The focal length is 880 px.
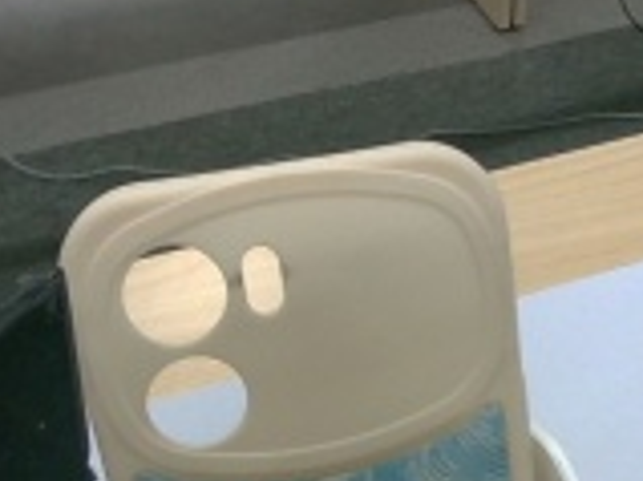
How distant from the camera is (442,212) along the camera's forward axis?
0.531 feet

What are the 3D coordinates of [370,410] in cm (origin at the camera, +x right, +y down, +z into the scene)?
(1.0, 3.3, 17.1)

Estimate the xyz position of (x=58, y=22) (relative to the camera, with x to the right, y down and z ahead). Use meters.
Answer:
(-0.543, -0.460, 1.926)

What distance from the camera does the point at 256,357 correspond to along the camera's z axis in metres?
0.167

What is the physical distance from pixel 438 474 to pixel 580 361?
15.4cm

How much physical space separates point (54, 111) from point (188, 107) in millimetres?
246

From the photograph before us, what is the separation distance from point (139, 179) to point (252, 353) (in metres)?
1.381

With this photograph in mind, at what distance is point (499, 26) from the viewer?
1.744m

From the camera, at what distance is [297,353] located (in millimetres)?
167

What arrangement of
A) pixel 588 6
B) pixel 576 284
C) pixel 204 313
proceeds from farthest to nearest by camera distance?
pixel 588 6, pixel 204 313, pixel 576 284

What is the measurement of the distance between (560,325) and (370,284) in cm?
18.2

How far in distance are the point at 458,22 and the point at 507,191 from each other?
1444mm

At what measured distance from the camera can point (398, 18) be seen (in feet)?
5.956

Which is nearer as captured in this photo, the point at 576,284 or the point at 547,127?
the point at 576,284

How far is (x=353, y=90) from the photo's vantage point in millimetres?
1643

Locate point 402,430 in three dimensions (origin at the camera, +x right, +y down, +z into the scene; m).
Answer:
(0.016, 0.038, 0.173)

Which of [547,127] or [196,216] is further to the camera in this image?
[547,127]

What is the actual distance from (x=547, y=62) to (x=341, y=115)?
1.370ft

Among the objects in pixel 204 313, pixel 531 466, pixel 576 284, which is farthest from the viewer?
pixel 204 313

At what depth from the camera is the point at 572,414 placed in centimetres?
29.6

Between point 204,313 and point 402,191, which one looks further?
point 204,313

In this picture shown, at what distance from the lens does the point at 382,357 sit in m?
0.169

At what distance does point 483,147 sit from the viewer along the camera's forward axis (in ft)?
4.856
